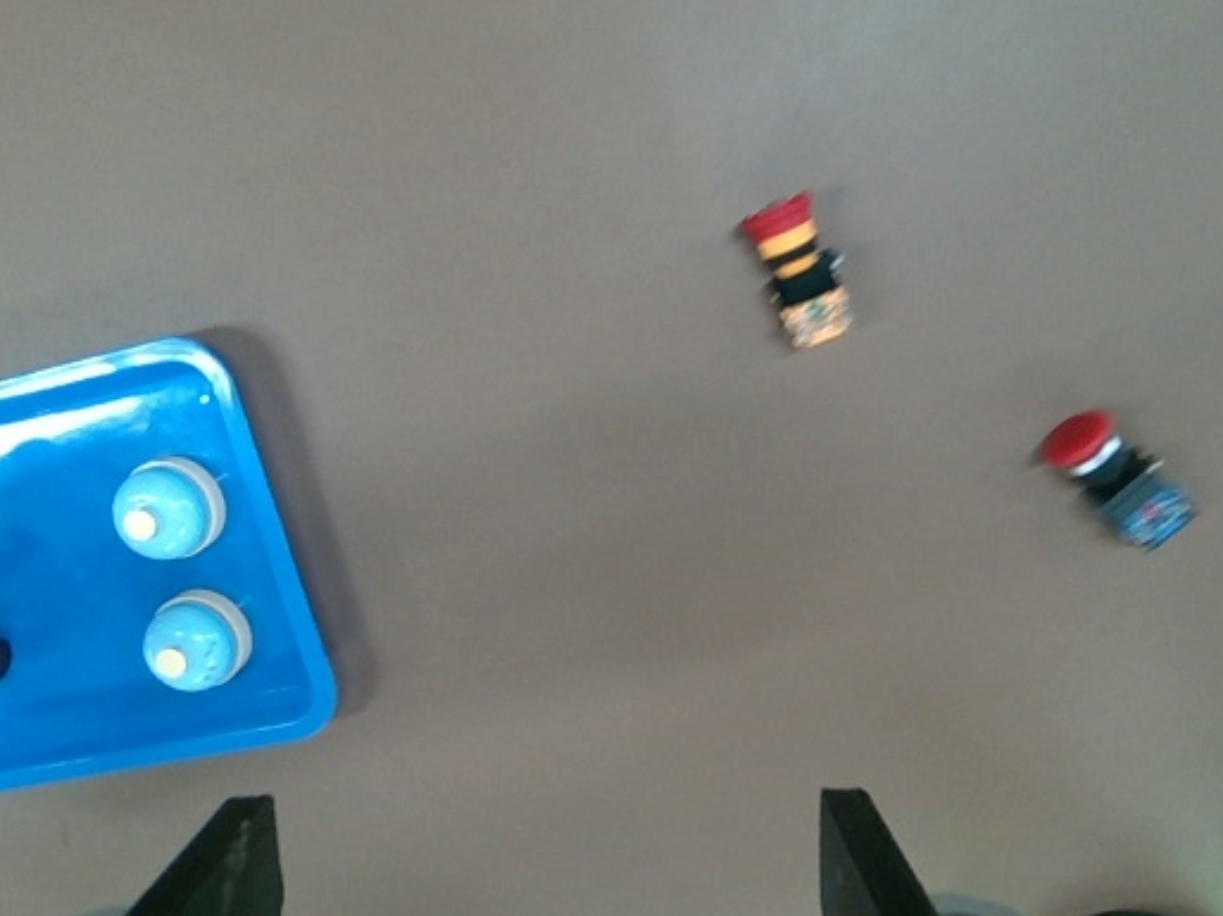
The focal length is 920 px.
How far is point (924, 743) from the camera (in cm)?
57.5
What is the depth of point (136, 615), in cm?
60.9
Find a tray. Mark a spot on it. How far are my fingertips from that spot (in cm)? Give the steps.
Where the fingertips would meet: pixel (549, 810), depth ≈ 16.4 cm
Tray: pixel (3, 472), depth ≈ 59.1 cm
Forward = object depth - fingertip depth = 59.1 - 16.4 = 42.7 cm
Right of the fingertips ≈ -38.2 cm
Down from the fingertips ≈ -6.1 cm
Total distance = sqrt(forward^2 + right^2 + down^2) = sqrt(42.7^2 + (-38.2)^2 + (-6.1)^2) = 57.6 cm
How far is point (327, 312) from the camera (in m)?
0.545
